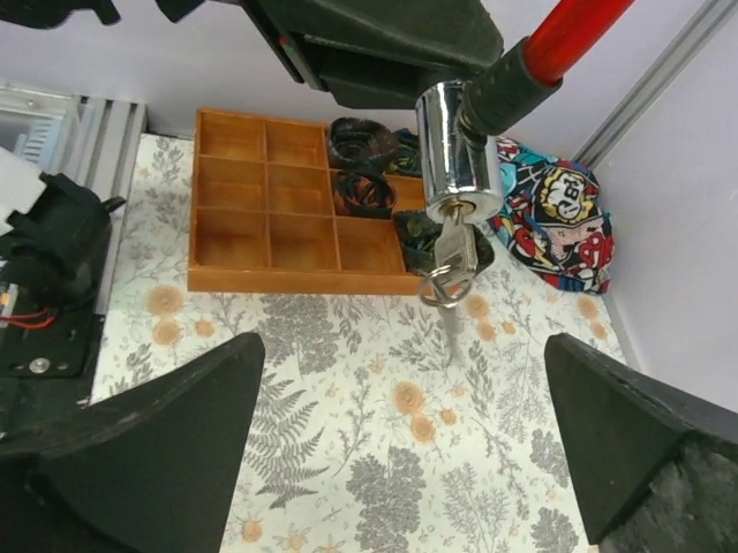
how much behind the key at (450,247) is the wooden compartment tray at (261,202)
Measure in inches. Answer in JSON.
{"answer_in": 19.7}
How far does the colourful pouch at (552,220) lie from the point of view of this shot (inches)? Answer in JSON.
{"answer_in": 30.0}
From where the camera sits, does point (44,349) lie nearer than point (597,516)? Answer in JSON.
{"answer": false}
What's the range from the camera to point (656,335) (inches)? Answer in JSON.
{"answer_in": 28.2}
Is point (213,249) set back farther from the camera than point (275,133)? Answer in JSON.
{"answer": false}
